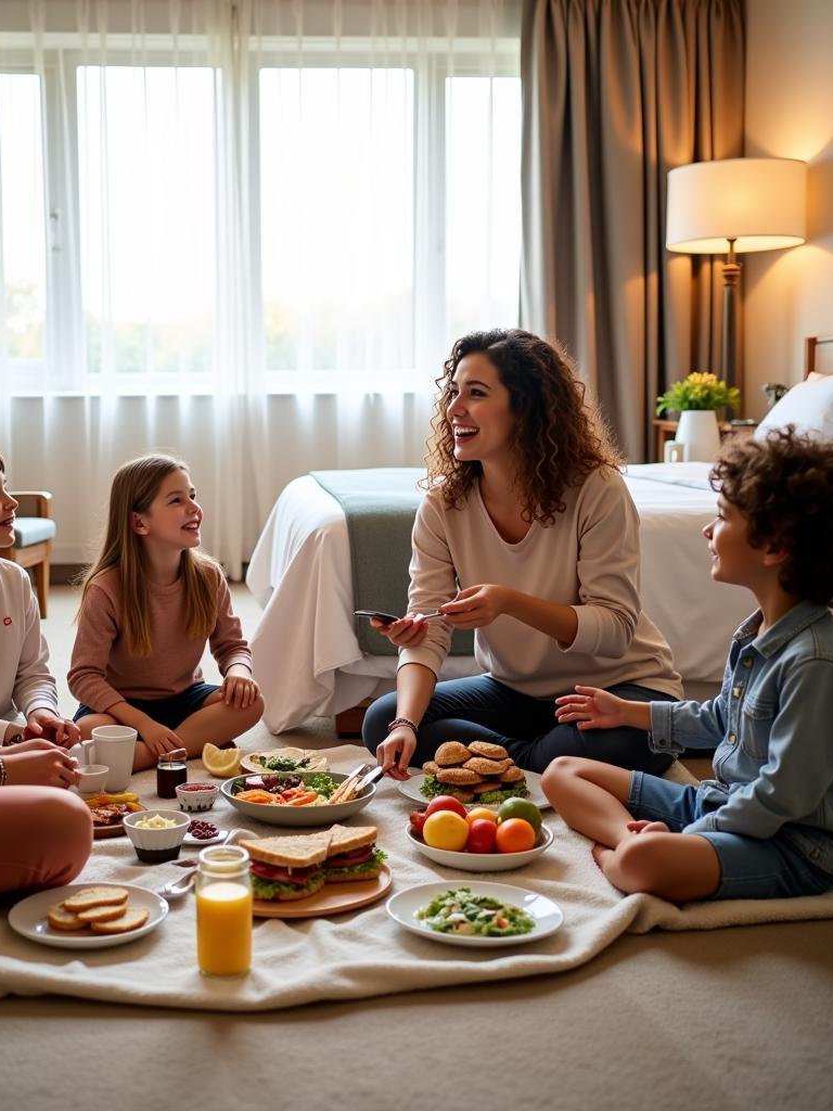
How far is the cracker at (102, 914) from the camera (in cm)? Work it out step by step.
Opposite edges: (78, 915), (127, 910)
Physical size ≈ 7.1 cm
Apparent size = √((127 - 78)² + (915 - 910)²) = 49 px
Focal length ≈ 1220 px
Depth = focal length · physical size / apparent size = 1220 · 7.1 / 49 = 176.8 cm
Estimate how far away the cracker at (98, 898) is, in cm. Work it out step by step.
Opposite edges: (59, 905), (128, 893)
Physical size ≈ 10.2 cm
Apparent size = √((128 - 59)² + (905 - 893)²) = 70 px
Depth = focal length · physical size / apparent size = 1220 · 10.2 / 70 = 177.8 cm
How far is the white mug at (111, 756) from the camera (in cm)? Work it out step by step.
Opposite edges: (110, 724), (110, 792)
Physical size ≈ 13.4 cm
Apparent size = 792 - 724 = 68 px
Depth = focal length · physical size / apparent size = 1220 · 13.4 / 68 = 240.4 cm
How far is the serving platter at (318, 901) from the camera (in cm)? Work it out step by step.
Opposite edges: (254, 916), (393, 880)
Physical size ≈ 22.0 cm
Apparent size = √((393 - 254)² + (916 - 880)²) = 144 px
Depth = focal length · physical size / apparent size = 1220 · 22.0 / 144 = 186.4 cm
